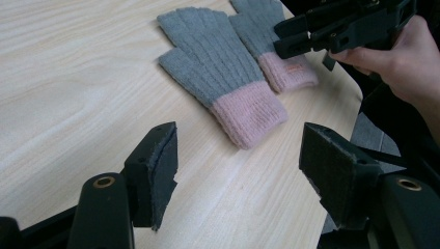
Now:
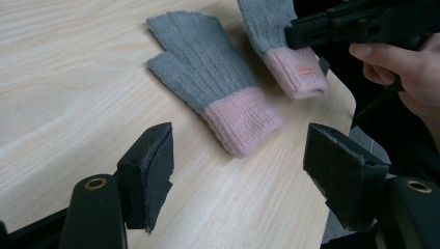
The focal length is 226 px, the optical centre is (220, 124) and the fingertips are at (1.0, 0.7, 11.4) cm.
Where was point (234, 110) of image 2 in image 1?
[241, 104]
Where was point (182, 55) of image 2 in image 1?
[191, 51]
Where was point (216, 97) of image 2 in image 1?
[223, 91]
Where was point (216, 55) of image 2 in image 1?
[223, 50]
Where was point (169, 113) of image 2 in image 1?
[179, 107]
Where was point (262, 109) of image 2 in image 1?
[267, 103]
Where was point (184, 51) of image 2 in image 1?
[193, 47]
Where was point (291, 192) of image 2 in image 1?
[294, 182]
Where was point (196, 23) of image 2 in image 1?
[204, 19]
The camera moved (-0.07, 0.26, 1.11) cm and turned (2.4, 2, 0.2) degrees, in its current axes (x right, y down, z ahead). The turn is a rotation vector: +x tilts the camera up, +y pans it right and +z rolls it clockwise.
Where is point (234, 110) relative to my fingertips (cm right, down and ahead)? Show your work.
Same point in image 1: (241, 104)
Lens distortion: small
With the camera's turn undone = (241, 104) rotated by (-2.4, -2, -0.2) degrees = (233, 113)
Shift in y = 113 - 110 = 3 px, too small to triangulate
Estimated depth ≈ 20.0 cm
Right of the camera = (x - centre x) * depth / focal length = (234 - 220) * 20.0 / 226 = 1.2 cm
Down from the camera = (y - centre y) * depth / focal length = (110 - 124) * 20.0 / 226 = -1.2 cm
Offset = (right, down, depth) - fingertips = (1.2, -1.2, 20.0) - (1.0, 0.7, 11.4) = (0.2, -1.9, 8.6) cm
Between the fingers? no
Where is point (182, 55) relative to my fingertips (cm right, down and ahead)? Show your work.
Same point in image 1: (191, 51)
Lens distortion: small
With the camera's turn undone = (191, 51) rotated by (-2.4, -2, -0.2) degrees = (183, 61)
Shift in y = 61 - 55 = 6 px, too small to triangulate
Estimated depth ≈ 21.1 cm
Right of the camera = (x - centre x) * depth / focal length = (182 - 220) * 21.1 / 226 = -3.5 cm
Down from the camera = (y - centre y) * depth / focal length = (55 - 124) * 21.1 / 226 = -6.4 cm
Offset = (right, down, depth) - fingertips = (-3.5, -6.4, 21.1) - (1.0, 0.7, 11.4) = (-4.5, -7.1, 9.7) cm
Between the fingers? no
